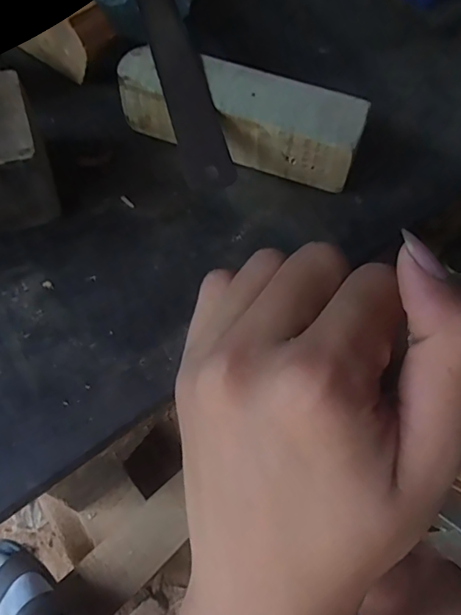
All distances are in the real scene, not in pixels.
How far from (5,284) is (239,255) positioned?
0.102 metres

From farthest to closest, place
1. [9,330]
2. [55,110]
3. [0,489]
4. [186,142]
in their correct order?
[55,110], [186,142], [9,330], [0,489]

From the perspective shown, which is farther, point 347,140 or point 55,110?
point 55,110

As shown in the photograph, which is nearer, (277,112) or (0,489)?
(0,489)

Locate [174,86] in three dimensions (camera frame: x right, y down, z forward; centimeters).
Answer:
(-2.6, -10.5, 22.7)

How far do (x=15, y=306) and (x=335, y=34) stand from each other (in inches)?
10.28

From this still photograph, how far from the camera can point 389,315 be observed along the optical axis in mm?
132

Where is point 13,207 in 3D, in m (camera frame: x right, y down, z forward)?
(-0.092, -0.042, 0.204)

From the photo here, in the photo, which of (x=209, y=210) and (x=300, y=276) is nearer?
(x=300, y=276)

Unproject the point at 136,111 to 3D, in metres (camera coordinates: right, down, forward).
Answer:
(-0.047, -0.099, 0.241)

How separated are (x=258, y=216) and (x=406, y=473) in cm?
14.0

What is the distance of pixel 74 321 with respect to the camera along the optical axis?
197mm

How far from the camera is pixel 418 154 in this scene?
259mm

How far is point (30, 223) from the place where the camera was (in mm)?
214

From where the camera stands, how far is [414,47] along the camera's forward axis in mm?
313

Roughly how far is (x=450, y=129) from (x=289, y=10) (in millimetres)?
141

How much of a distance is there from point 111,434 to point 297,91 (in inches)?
6.96

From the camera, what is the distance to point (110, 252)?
0.214 meters

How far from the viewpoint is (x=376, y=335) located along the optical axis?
0.129 meters

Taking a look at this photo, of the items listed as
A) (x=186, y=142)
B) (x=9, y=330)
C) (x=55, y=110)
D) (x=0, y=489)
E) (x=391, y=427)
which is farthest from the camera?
(x=55, y=110)

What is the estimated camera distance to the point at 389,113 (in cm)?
27.1

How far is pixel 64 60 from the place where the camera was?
10.39 inches

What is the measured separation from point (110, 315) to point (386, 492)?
126 millimetres
